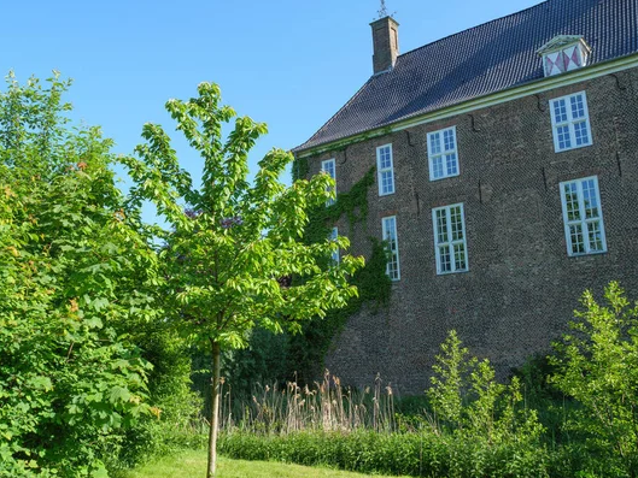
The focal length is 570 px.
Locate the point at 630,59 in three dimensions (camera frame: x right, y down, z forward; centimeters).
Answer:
(935, -540, 1708)

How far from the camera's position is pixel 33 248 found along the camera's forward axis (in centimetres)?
626

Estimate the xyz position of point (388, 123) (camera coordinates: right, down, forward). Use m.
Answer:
(2.66, -4.40, 21.72)

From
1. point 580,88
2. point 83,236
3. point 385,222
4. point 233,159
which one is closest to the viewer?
point 83,236

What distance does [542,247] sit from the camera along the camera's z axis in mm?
17902

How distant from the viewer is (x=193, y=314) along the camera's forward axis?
7.92m

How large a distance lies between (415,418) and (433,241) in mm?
10324

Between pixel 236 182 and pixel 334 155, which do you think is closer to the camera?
pixel 236 182

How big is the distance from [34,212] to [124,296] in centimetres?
143

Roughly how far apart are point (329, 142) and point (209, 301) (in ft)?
54.4

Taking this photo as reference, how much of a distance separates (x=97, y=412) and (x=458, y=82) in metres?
19.7

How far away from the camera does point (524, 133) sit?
18.9 meters

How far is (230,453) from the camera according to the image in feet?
38.3

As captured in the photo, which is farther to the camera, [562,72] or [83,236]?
[562,72]

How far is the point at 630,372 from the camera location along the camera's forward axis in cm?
795

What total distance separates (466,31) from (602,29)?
20.6 feet

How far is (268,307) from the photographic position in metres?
7.97

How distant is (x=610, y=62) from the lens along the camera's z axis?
1730 centimetres

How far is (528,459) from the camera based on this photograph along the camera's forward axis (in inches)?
325

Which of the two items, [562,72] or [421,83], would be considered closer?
[562,72]

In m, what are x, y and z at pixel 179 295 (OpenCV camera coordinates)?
(-1.70, 0.69, 6.98)

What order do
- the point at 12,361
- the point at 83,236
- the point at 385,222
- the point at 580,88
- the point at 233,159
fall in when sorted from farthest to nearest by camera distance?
the point at 385,222
the point at 580,88
the point at 233,159
the point at 83,236
the point at 12,361

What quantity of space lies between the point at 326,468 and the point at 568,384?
418cm
